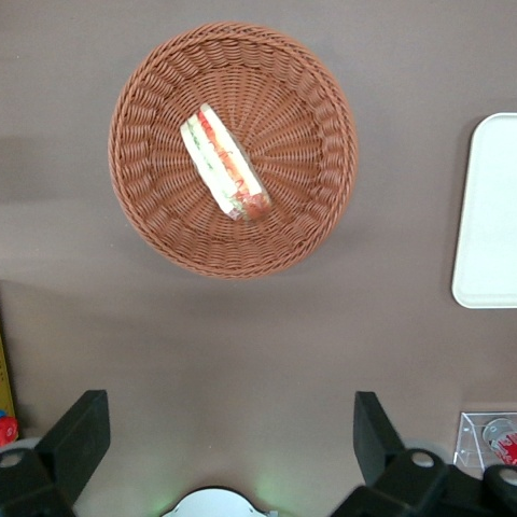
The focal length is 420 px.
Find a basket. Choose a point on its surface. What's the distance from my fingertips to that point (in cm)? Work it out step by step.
Where the fingertips would meet: at (234, 398), depth ≈ 16.3 cm
Basket: at (150, 91), depth ≈ 48.8 cm
Forward = object depth - fingertip depth = 48.8 - 16.3 = 32.5 cm
Right of the fingertips ≈ -12.3 cm
Down from the fingertips ≈ -25.6 cm
Total distance = sqrt(forward^2 + right^2 + down^2) = sqrt(32.5^2 + (-12.3)^2 + (-25.6)^2) = 43.2 cm
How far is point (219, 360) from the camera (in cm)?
62.9
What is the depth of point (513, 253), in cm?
58.3
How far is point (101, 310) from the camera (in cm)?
60.4
